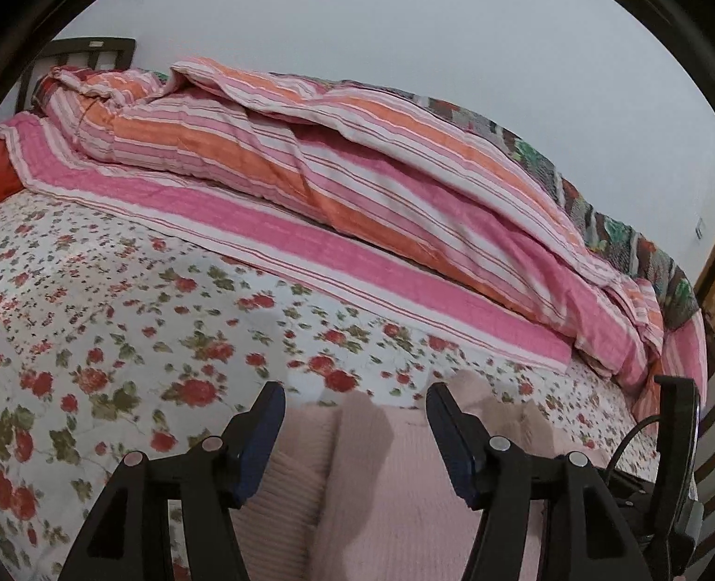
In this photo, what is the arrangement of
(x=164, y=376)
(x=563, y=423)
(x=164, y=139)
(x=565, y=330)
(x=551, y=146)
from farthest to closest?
(x=551, y=146), (x=565, y=330), (x=164, y=139), (x=563, y=423), (x=164, y=376)

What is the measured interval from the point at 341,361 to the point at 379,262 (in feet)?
0.531

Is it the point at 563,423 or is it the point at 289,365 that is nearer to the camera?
the point at 289,365

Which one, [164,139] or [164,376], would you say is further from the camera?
[164,139]

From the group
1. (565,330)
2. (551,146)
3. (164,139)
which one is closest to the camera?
(164,139)

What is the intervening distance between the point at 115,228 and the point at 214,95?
21.9 centimetres

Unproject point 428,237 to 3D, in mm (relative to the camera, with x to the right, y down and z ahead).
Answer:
(85, -65, 334)

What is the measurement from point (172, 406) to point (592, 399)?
540 mm

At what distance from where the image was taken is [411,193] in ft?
1.037

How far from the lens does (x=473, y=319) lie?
33.6 centimetres

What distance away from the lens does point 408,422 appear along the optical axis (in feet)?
0.589

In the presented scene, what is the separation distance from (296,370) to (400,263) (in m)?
0.218

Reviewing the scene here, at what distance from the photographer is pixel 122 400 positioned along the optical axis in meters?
0.114

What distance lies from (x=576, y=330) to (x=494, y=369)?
20.3 cm

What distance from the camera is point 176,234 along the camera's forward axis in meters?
0.260

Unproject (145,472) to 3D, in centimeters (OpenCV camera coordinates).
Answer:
(-5.8, 4.8, 5.0)

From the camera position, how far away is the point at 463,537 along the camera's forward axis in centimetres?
11.4

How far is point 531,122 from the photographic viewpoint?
0.443 metres

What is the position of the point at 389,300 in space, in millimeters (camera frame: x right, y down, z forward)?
(34, 10, 303)

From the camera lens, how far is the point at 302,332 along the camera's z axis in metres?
0.231

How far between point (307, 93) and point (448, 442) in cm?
42.5

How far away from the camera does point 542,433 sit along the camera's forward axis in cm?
21.1

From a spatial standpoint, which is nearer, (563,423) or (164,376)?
(164,376)
